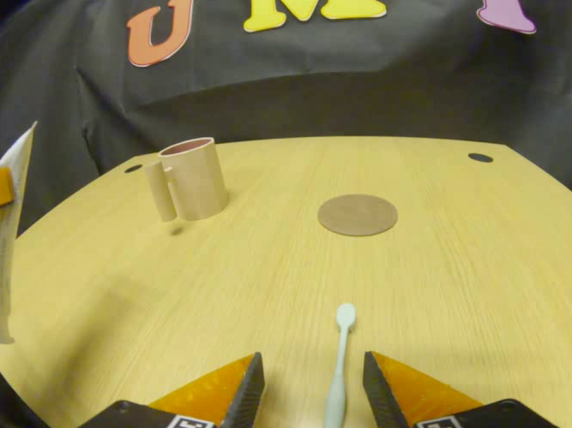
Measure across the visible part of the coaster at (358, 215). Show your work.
Real size ≈ 9.8 cm
Opposite edges: (317, 215), (397, 215)
Apparent size = 397 - 317 = 80 px
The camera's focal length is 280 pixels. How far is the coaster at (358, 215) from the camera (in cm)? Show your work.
Distance = focal length · real size / apparent size = 280 · 9.8 / 80 = 34.3 cm
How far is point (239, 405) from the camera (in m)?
0.087
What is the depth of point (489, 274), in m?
0.229
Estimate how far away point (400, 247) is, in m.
0.277
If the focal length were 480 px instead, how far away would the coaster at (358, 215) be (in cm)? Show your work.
Distance = focal length · real size / apparent size = 480 · 9.8 / 80 = 58.8 cm
